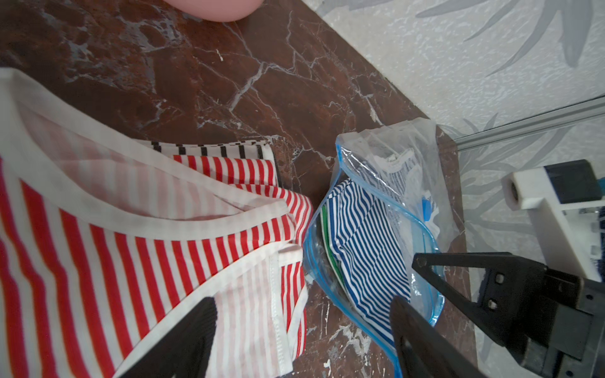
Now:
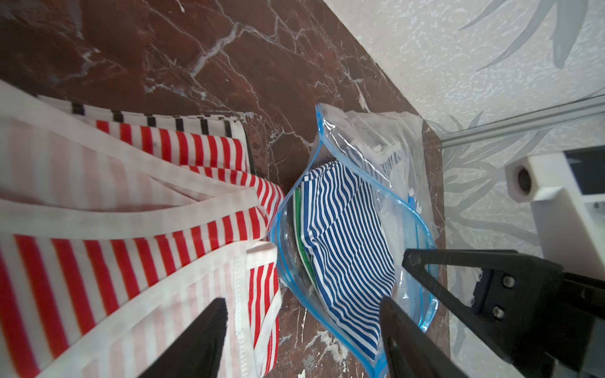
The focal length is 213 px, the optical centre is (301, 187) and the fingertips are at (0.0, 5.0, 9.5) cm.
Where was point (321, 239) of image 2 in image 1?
[347, 246]
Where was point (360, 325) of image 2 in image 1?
[384, 320]
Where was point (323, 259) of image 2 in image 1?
[349, 264]
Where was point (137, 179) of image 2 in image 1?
[205, 197]
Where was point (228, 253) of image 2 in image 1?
[266, 252]
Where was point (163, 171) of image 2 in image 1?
[220, 190]
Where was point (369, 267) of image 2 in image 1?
[389, 270]
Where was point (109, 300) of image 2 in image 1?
[187, 284]
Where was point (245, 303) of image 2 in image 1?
[278, 294]
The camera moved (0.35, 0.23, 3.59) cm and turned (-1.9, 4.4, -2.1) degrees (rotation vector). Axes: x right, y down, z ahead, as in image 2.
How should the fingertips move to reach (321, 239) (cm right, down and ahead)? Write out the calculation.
In image 1: (347, 246)
Lens distortion: small
Corrected for the turn = (347, 246) rotated by (1.9, -4.4, 2.1) degrees = (328, 239)
Shift in x = 328 - 321 = 7 px, too small to triangulate
Estimated depth ≈ 25.3 cm
Right of the camera ≈ 2.4 cm
Down from the camera ≈ 5.7 cm
From the fingertips = (right, down, depth) - fingertips = (2.4, 5.7, 25.3) - (0.0, 5.0, 9.5) = (2.4, 0.7, 15.8) cm
Between the fingers? no
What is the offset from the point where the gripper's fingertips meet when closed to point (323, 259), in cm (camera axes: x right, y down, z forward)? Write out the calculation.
In image 1: (349, 264)
Lens distortion: small
Corrected for the turn = (349, 264) rotated by (1.9, -4.4, 2.1) degrees = (329, 256)
Shift in x = 329 - 323 = 6 px, too small to triangulate
Estimated depth ≈ 24.8 cm
Right of the camera ≈ 2.6 cm
Down from the camera ≈ 7.9 cm
From the fingertips = (right, down, depth) - fingertips = (2.6, 7.9, 24.8) - (0.0, 5.0, 9.5) = (2.6, 2.9, 15.3) cm
Between the fingers? no
